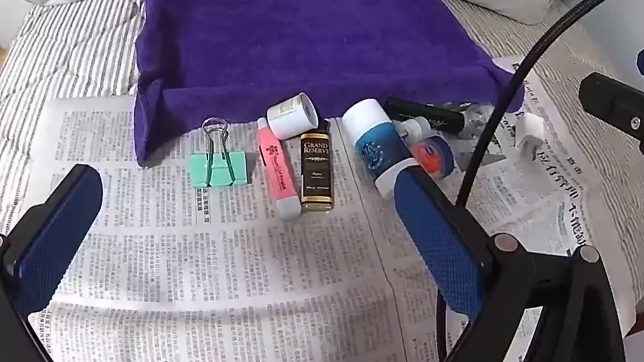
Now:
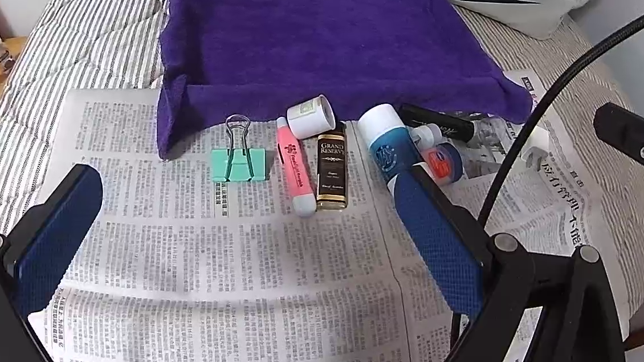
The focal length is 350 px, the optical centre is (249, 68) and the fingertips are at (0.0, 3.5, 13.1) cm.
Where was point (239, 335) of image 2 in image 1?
[226, 345]
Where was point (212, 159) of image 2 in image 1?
[192, 165]
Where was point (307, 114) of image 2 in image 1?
[287, 113]
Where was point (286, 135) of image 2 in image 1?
[267, 136]
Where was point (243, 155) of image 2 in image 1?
[222, 159]
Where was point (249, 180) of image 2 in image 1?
[231, 184]
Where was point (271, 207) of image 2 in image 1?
[254, 211]
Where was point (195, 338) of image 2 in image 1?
[181, 350]
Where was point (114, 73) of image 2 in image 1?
[92, 80]
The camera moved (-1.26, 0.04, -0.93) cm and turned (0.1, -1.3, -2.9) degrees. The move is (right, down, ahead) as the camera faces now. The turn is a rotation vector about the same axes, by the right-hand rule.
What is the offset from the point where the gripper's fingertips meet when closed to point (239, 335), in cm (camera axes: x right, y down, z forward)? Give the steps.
Same point in image 1: (226, 345)
Lens distortion: too large to triangulate
Estimated depth ≈ 17.4 cm
Right of the camera ≈ -0.6 cm
Down from the camera ≈ 16.9 cm
From the fingertips = (right, down, depth) − fingertips = (-0.6, 16.9, 17.4) − (0.0, 3.5, 13.1) = (-0.6, 13.4, 4.3) cm
Would the fingertips close on that exact spot? no
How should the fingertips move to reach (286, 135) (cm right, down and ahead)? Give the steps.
Same point in image 1: (267, 136)
Lens distortion: small
Corrected for the turn = (267, 136) rotated by (-0.1, 1.3, 2.9) degrees = (271, 138)
Parallax in x = 271 − 286 = -15 px
Pixels from centre = 271 − 249 = 22 px
Depth = (focal length × move right − pixels from centre × move ahead) ÷ parallax = (350 × (-1.26) − 22 × (-0.93)) ÷ (-15) = (-441 − (-20.46)) ÷ (-15) = -420.54 ÷ (-15) = 28.0 cm
Right of the camera = (x − centre x) × depth ÷ focal length = (286 − 249) × 28.0 ÷ 350 = 3.0 cm
Down from the camera = (y − centre y) × depth ÷ focal length = (135 − 68) × 28.0 ÷ 350 = 5.4 cm
From the fingertips = (right, down, depth) − fingertips = (3.0, 5.4, 28.0) − (0.0, 3.5, 13.1) = (3.0, 1.9, 14.9) cm
Would the fingertips close on that exact spot? no
